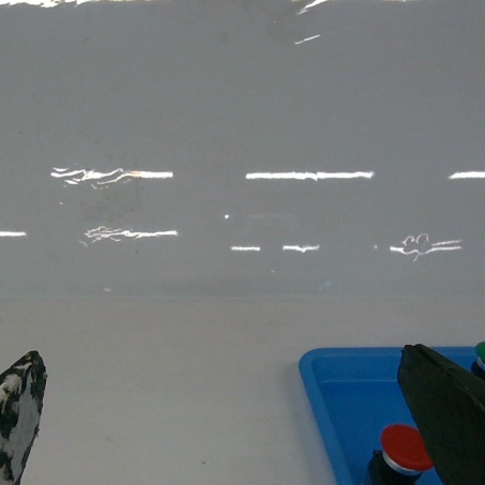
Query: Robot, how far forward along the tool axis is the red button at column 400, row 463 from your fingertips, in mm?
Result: Approx. 117 mm.
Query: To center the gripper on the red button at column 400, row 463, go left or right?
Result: Right.
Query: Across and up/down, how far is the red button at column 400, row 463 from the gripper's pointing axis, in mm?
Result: Right by 142 mm, then down by 206 mm.
